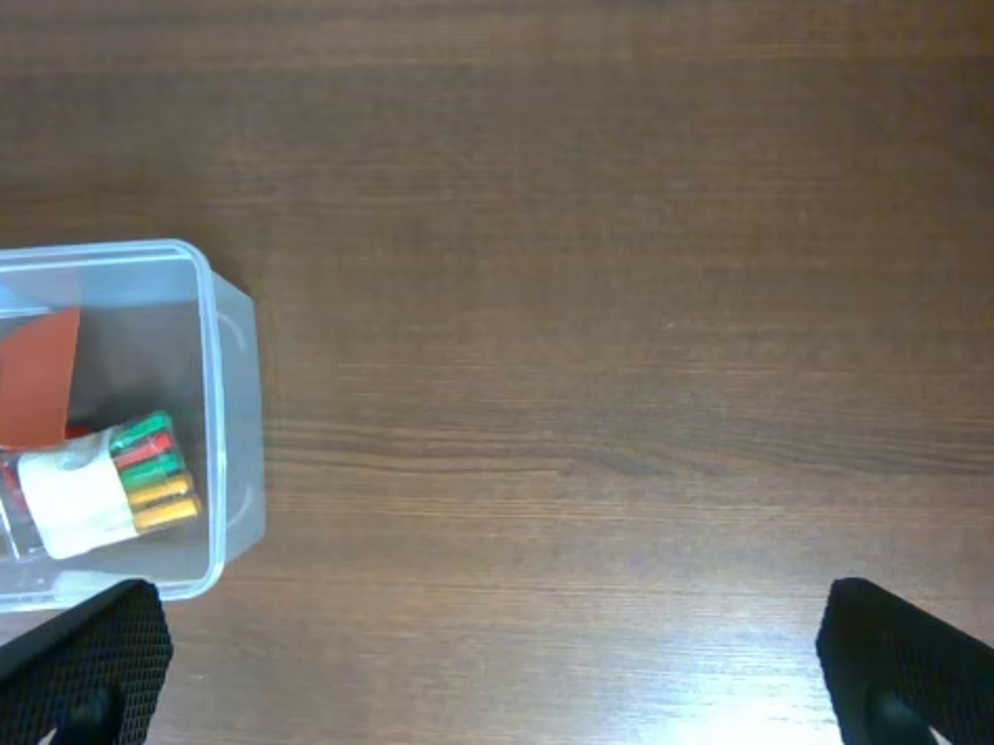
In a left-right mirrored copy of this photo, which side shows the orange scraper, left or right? Right.
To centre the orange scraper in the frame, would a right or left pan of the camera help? Left.
